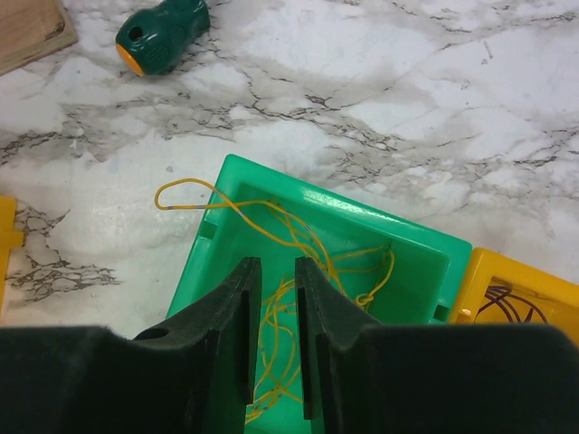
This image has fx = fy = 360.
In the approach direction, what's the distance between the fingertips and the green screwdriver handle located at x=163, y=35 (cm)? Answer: 13.7
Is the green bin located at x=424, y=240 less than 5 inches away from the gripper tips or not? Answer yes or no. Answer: Yes.
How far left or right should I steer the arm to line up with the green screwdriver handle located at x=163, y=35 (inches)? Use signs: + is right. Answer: -2.7
